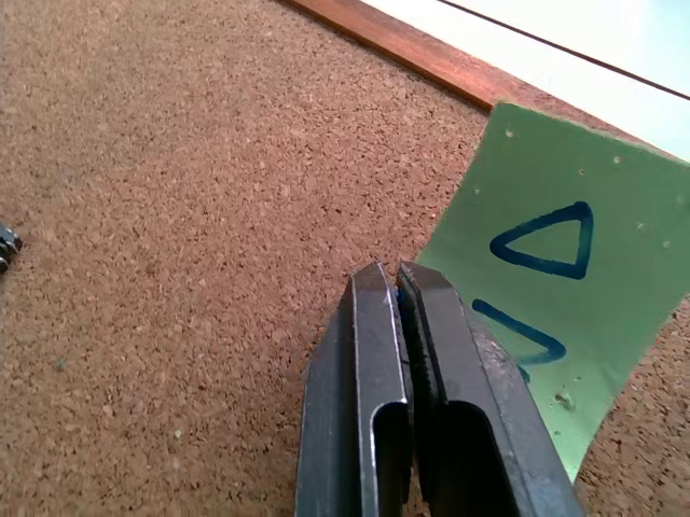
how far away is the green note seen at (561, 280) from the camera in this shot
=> 9.2 cm
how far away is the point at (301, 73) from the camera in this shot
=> 15.7 cm
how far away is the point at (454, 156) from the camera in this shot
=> 13.3 cm
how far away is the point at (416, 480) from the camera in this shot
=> 8.4 cm
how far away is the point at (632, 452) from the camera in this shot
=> 8.9 cm
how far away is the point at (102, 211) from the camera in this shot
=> 13.0 cm
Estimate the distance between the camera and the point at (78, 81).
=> 16.3 cm
